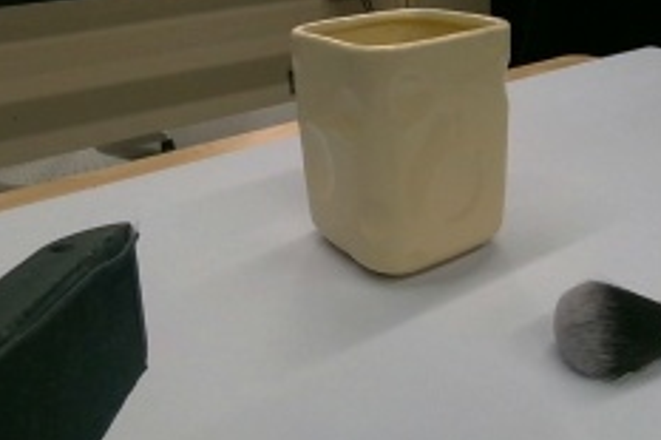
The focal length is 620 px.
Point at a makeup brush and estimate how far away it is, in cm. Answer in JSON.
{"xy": [622, 327], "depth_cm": 21.9}
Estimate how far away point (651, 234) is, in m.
0.317
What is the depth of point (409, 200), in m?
0.270
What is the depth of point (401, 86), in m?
0.247
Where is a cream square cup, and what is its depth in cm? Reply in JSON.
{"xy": [401, 72], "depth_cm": 24.5}
